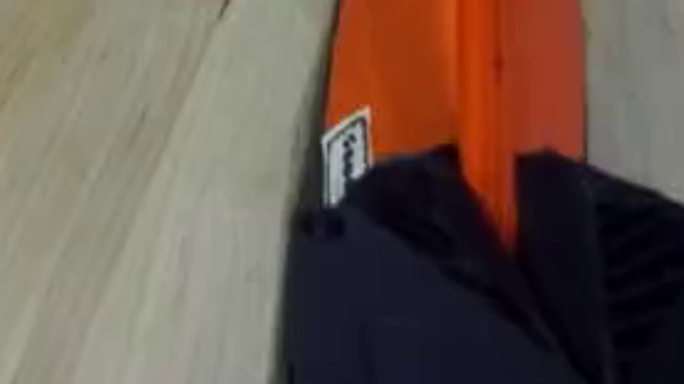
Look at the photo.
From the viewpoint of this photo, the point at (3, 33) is 31 centimetres away.
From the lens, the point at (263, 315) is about 27 centimetres away.
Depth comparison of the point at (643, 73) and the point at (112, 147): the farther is the point at (643, 73).
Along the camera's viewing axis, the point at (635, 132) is 33 centimetres out.
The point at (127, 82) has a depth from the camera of 31 centimetres.
